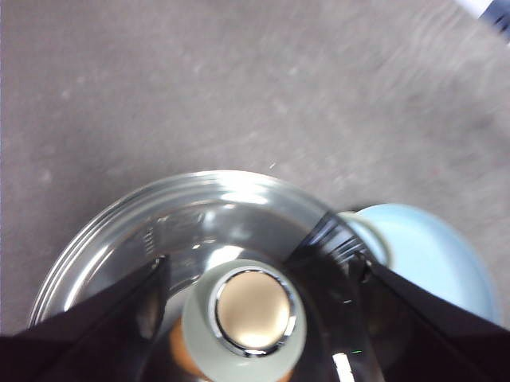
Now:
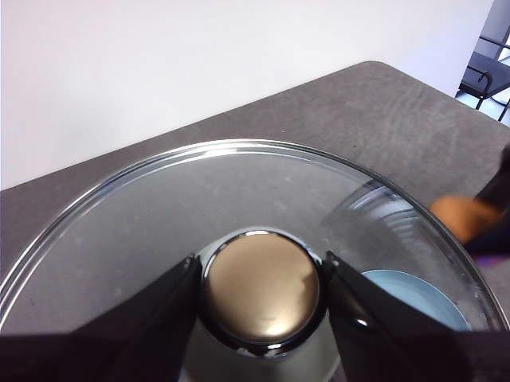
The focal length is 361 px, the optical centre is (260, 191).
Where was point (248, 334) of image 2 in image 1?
moved
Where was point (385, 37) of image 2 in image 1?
out of view
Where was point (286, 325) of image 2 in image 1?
moved
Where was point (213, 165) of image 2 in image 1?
[198, 32]
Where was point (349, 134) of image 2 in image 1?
[371, 37]
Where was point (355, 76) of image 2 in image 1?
out of view
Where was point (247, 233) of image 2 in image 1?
moved
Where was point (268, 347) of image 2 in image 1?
moved
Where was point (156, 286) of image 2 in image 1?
on the gripper
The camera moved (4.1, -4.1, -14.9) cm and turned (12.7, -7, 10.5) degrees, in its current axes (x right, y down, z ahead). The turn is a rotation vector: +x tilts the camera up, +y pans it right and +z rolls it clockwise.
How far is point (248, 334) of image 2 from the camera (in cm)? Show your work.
Match in image 1: it moved, so can't triangulate
Depth ≈ 10.2 cm
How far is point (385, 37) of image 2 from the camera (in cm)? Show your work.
Match in image 1: out of view, so can't triangulate
Depth ≈ 112.3 cm
